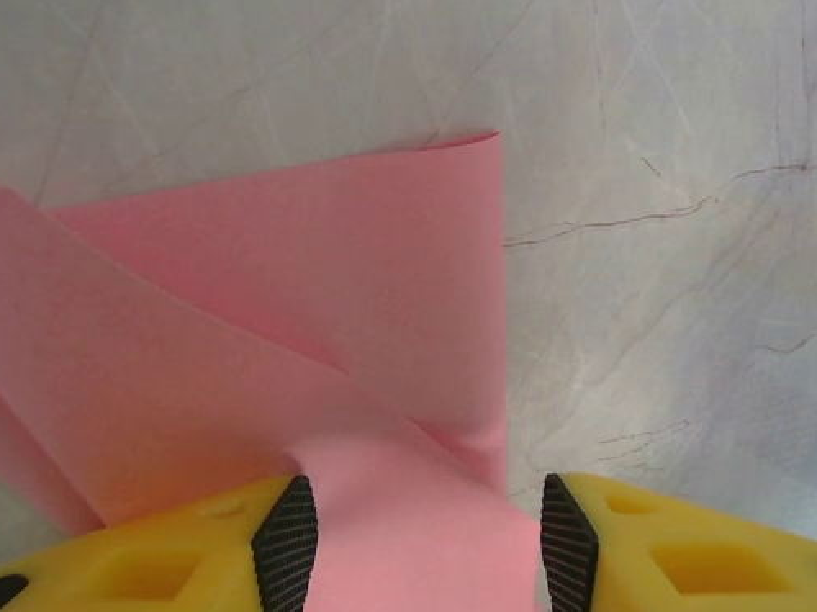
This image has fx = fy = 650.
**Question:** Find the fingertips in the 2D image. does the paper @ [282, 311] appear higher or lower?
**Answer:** The paper @ [282, 311] is higher in the 2D image.

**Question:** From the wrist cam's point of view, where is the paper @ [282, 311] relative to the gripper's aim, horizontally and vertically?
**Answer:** Move the gripper 1.8 cm to the left and 3.1 cm up.

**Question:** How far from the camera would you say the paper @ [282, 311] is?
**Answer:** Roughly 8.1 cm from the viewpoint.

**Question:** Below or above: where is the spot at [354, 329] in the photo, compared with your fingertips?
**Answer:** In the photo, the spot at [354, 329] is above the fingertips.

